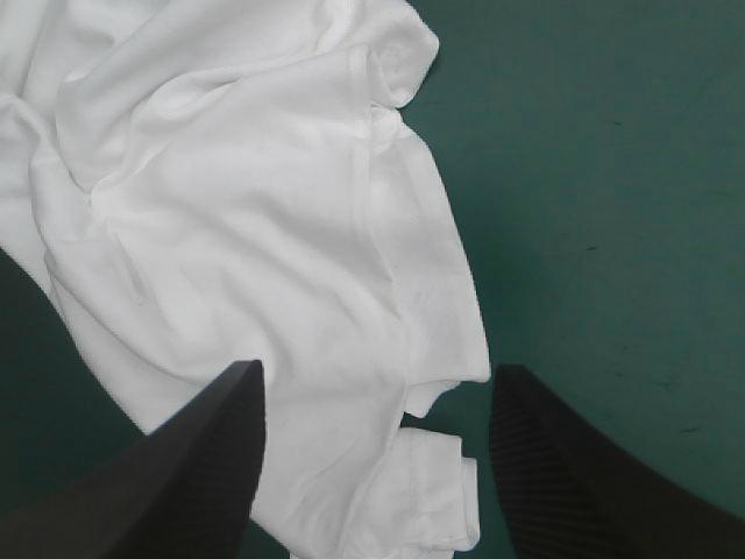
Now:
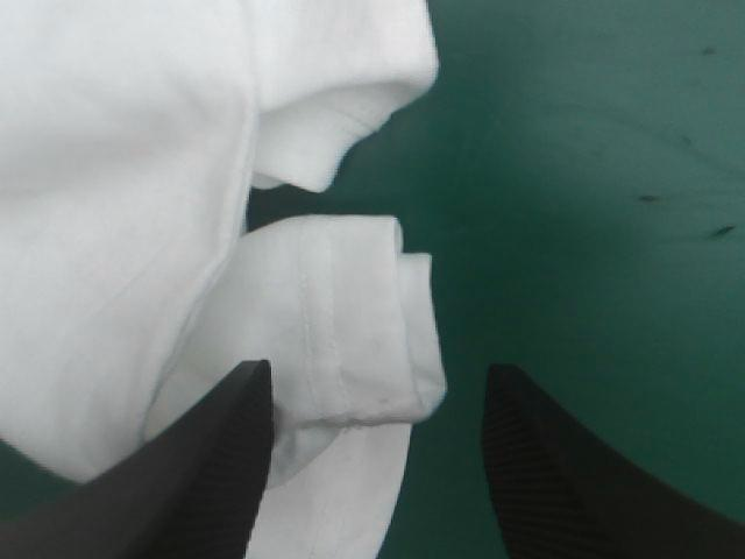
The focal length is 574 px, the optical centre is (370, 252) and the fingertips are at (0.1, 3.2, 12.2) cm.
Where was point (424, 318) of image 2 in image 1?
[472, 496]
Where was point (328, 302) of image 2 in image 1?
[425, 478]
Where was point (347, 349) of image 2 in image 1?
[433, 504]
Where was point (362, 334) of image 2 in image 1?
[441, 497]
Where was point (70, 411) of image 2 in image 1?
[306, 522]
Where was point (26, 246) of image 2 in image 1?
[277, 430]
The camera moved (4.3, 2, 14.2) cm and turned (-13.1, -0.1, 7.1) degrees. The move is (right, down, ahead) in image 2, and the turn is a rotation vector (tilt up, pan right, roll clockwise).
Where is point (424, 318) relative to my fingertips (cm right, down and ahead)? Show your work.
In image 1: (472, 496)
Lens distortion: small
Corrected for the turn = (472, 496) rotated by (13.1, 0.1, -7.1) degrees = (486, 340)
Parallax in x = 486 − 424 = 62 px
Pixels from centre = 486 − 370 = 116 px
Depth = (focal length × move right − pixels from centre × move ahead) / parallax = (574 × 4.3 − 116 × 14.2) / 62 = (2468.2 − 1647.2) / 62 = 821 / 62 = 13.2 cm
Right of the camera = (x − centre x) × depth / focal length = (424 − 370) × 13.2 / 574 = 1.2 cm
Down from the camera = (y − centre y) × depth / focal length = (318 − 252) × 13.2 / 574 = 1.5 cm
Offset = (right, down, depth) − fingertips = (1.2, 1.5, 13.2) − (0.1, 3.2, 12.2) = (1.1, -1.7, 1.0) cm
Between the fingers? no
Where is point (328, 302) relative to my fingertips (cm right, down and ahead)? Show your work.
In image 1: (425, 478)
Lens distortion: small
Corrected for the turn = (425, 478) rotated by (13.1, 0.1, -7.1) degrees = (441, 329)
Parallax in x = 441 − 328 = 113 px
Pixels from centre = 441 − 370 = 71 px
Depth = (focal length × move right − pixels from centre × move ahead) / parallax = (574 × 4.3 − 71 × 14.2) / 113 = (2468.2 − 1008.2) / 113 = 1460 / 113 = 12.9 cm
Right of the camera = (x − centre x) × depth / focal length = (328 − 370) × 12.9 / 574 = -0.9 cm
Down from the camera = (y − centre y) × depth / focal length = (302 − 252) × 12.9 / 574 = 1.1 cm
Offset = (right, down, depth) − fingertips = (-0.9, 1.1, 12.9) − (0.1, 3.2, 12.2) = (-1.0, -2.1, 0.7) cm
Between the fingers? maybe
